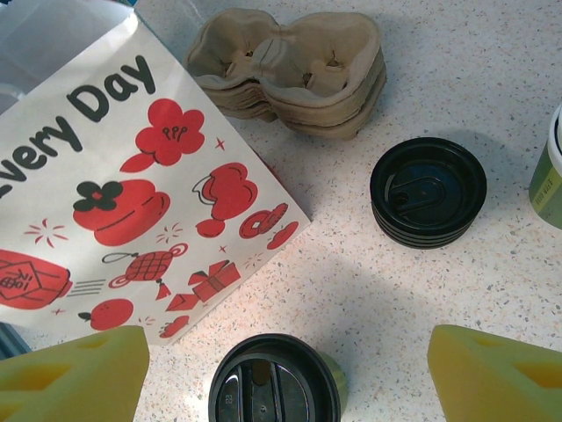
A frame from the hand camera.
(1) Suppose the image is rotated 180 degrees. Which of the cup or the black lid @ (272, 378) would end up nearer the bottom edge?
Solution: The cup
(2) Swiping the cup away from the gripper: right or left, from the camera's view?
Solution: Right
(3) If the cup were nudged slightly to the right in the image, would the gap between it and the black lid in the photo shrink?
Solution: No
